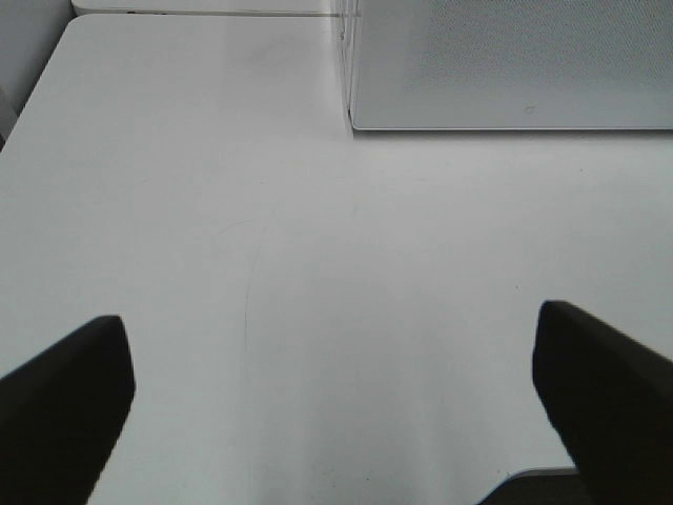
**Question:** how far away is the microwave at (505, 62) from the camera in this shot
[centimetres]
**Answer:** The camera is 47.5 centimetres from the microwave at (505, 62).

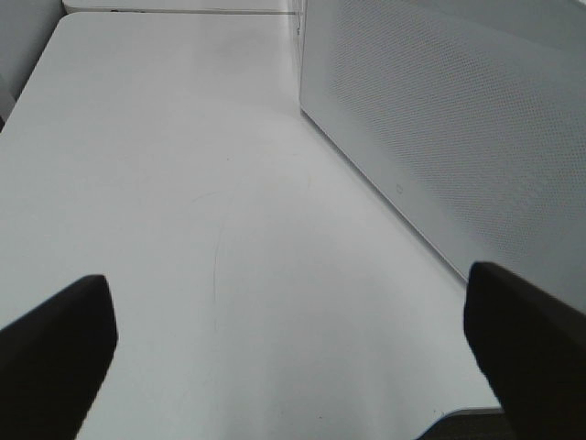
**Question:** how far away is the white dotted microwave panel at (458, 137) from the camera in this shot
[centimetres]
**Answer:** The camera is 34.3 centimetres from the white dotted microwave panel at (458, 137).

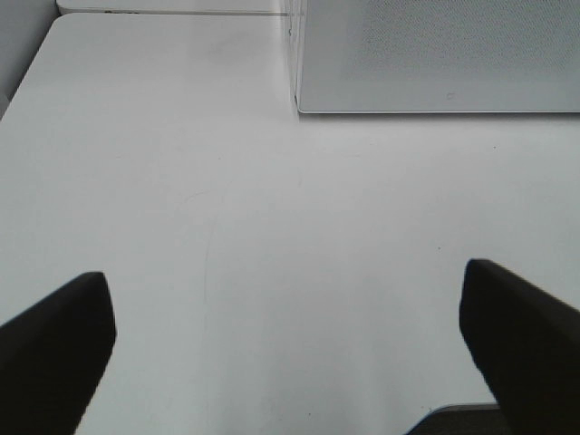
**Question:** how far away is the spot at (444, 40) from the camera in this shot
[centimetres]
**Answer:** The camera is 45.9 centimetres from the spot at (444, 40).

